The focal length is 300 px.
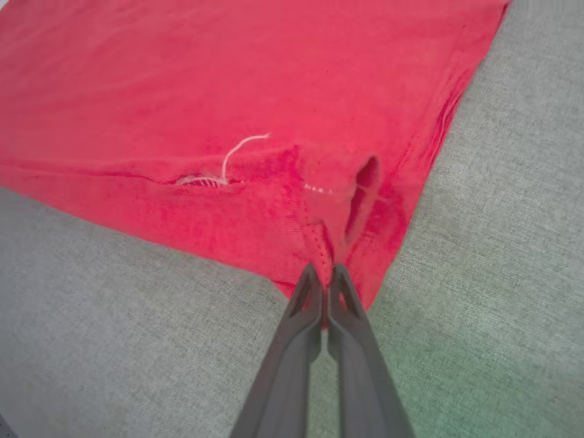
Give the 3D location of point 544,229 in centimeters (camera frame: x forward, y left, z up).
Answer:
(11.8, -10.7, -0.5)

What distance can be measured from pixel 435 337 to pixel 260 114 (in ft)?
0.438

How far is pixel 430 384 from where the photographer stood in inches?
4.34

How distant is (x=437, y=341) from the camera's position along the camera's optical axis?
4.50 inches

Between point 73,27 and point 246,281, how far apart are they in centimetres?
23.0

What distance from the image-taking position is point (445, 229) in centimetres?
12.6

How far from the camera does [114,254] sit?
6.40 inches

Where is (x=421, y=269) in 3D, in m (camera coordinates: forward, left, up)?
(0.124, -0.055, -0.021)

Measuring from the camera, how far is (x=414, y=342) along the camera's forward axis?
11.6 cm

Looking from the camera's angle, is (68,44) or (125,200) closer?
(125,200)

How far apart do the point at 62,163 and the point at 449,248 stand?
205 millimetres

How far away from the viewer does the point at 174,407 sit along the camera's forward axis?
13.1 centimetres

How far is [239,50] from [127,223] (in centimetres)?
11.5

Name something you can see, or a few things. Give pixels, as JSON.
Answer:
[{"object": "loose white thread", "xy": [228, 157]}]

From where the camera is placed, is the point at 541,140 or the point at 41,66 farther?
the point at 41,66

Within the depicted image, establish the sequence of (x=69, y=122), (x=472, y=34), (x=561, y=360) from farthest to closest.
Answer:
(x=69, y=122) → (x=472, y=34) → (x=561, y=360)

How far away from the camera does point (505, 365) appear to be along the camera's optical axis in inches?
4.18

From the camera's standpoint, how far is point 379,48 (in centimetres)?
15.5
